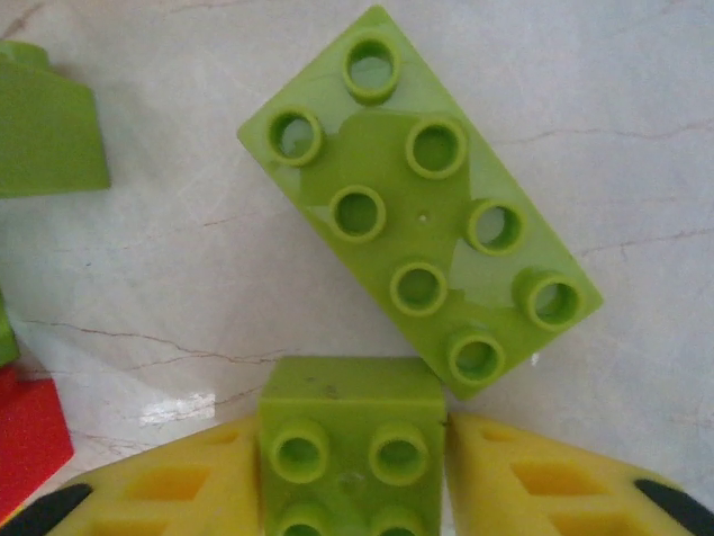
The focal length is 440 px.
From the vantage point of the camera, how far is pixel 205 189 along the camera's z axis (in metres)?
0.086

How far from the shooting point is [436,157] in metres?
0.072

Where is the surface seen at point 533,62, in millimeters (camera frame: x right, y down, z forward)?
(31, -36, 78)

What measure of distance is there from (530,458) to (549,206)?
1.76 inches

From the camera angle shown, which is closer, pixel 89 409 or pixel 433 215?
pixel 433 215

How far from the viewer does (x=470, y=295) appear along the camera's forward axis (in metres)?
0.075

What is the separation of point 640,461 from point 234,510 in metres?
0.083

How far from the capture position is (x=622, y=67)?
0.078 meters

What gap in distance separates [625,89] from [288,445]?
0.283ft

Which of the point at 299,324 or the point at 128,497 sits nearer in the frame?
the point at 128,497

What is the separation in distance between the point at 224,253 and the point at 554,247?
6.1cm

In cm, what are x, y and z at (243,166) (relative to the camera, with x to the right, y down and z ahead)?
(-2.2, -2.0, 8.4)

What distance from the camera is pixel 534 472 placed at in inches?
2.77

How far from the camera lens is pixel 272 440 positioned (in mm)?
74

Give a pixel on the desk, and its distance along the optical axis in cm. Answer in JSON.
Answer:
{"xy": [132, 291], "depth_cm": 9.0}

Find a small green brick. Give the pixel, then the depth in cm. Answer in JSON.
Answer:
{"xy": [353, 409], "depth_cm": 7.3}

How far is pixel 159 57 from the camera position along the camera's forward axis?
0.081 m

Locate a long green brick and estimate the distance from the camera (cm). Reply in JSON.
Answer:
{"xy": [418, 244], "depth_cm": 7.4}

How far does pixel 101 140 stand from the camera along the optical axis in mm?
84
